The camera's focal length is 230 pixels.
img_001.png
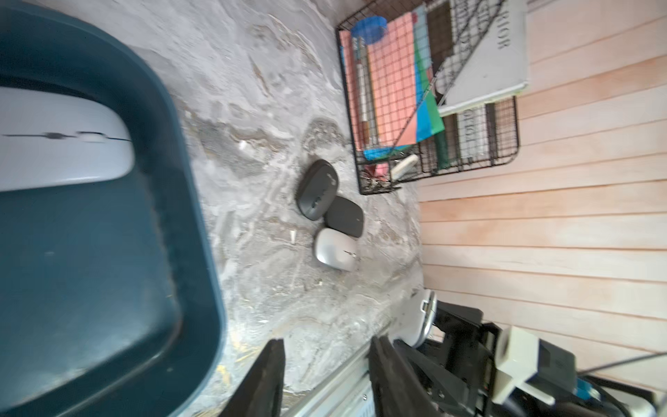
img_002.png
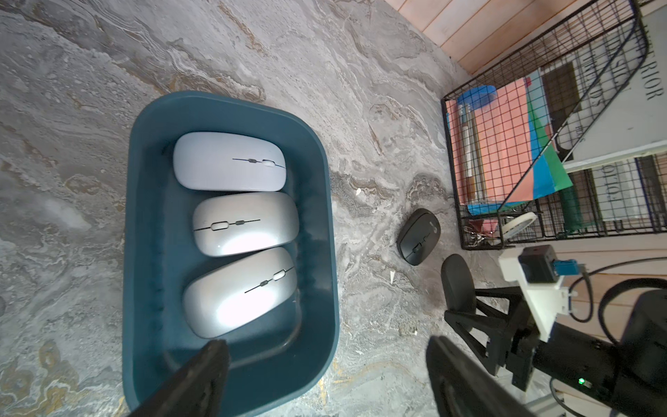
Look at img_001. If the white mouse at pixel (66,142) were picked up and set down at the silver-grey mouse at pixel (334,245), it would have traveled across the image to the right.
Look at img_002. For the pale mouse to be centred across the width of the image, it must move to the right.
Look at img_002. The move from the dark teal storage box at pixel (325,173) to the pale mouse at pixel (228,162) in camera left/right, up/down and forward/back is 0.097 m left, 0.009 m up and 0.008 m back.
